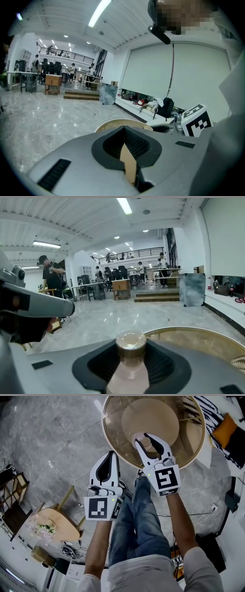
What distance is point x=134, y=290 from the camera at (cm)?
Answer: approximately 327 cm
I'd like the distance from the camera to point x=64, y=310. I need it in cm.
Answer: approximately 11 cm
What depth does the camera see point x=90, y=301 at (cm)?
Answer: approximately 343 cm
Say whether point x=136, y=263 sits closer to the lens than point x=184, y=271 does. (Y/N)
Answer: N
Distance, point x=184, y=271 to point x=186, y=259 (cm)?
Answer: approximately 50 cm
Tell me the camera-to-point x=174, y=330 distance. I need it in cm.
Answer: approximately 36 cm
